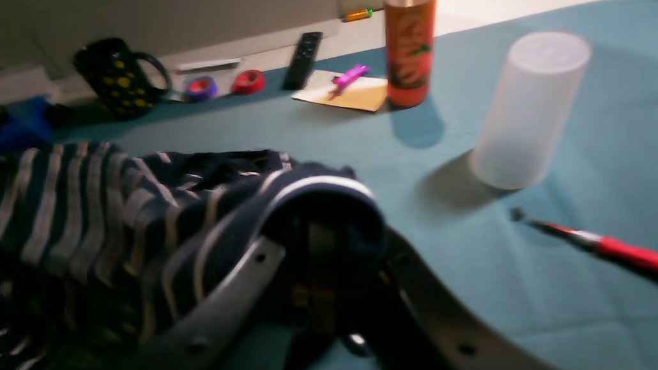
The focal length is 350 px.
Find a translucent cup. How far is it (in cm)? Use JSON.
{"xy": [549, 55], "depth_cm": 30.5}
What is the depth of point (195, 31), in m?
0.633
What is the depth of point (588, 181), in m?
0.378
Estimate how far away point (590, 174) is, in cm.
38.2
